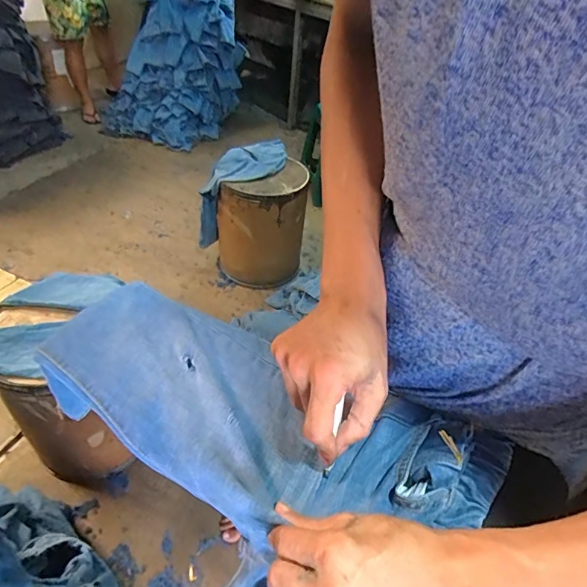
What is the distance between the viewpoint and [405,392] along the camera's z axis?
0.408 m

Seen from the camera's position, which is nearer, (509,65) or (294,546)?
(509,65)

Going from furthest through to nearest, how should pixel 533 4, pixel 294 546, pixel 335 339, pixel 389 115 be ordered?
pixel 335 339, pixel 389 115, pixel 294 546, pixel 533 4

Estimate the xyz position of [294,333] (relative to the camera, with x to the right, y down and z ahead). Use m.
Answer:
(0.001, 0.033, 0.360)

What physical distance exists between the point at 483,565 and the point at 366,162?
30.9 cm

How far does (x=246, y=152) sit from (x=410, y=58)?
1739 mm

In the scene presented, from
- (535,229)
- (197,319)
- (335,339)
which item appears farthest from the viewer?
(197,319)

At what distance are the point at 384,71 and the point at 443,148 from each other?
0.080m

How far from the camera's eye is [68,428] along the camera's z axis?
117.7 cm

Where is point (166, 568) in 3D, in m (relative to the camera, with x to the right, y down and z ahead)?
(-0.321, 0.694, 1.107)

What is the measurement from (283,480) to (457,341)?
0.181m

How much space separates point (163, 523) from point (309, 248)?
1408 millimetres

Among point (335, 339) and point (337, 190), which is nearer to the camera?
point (335, 339)

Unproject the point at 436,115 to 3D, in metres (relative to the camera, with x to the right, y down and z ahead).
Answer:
(0.081, -0.101, 0.248)

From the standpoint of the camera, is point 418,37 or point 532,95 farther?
point 418,37

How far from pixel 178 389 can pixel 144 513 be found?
3.241 feet

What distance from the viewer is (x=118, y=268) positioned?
6.794 feet

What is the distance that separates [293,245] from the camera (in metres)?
1.913

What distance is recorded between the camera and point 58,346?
1.506 feet

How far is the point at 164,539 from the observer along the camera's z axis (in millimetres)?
1157

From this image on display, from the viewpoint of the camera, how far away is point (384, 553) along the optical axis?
0.258 meters

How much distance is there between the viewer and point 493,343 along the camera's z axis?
12.85 inches

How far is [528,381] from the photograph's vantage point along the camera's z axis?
1.075ft
